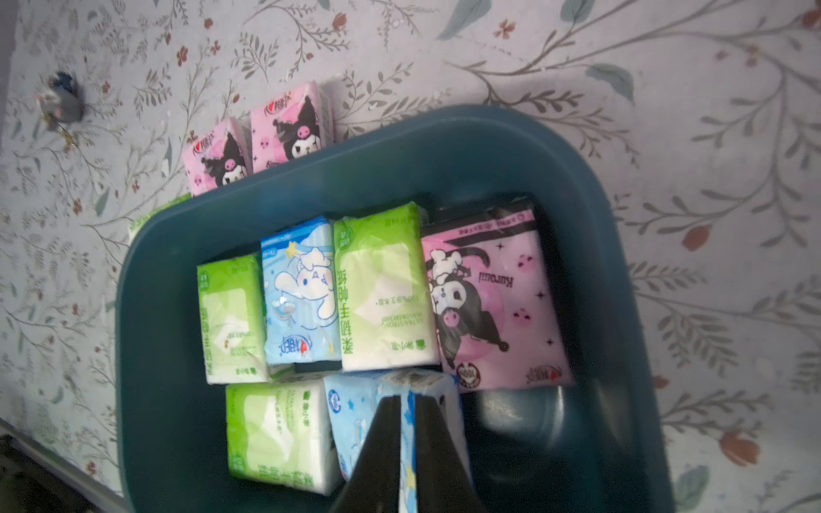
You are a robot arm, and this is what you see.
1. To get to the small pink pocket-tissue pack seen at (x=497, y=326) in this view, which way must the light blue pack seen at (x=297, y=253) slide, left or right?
right
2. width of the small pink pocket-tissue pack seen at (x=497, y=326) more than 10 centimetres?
no
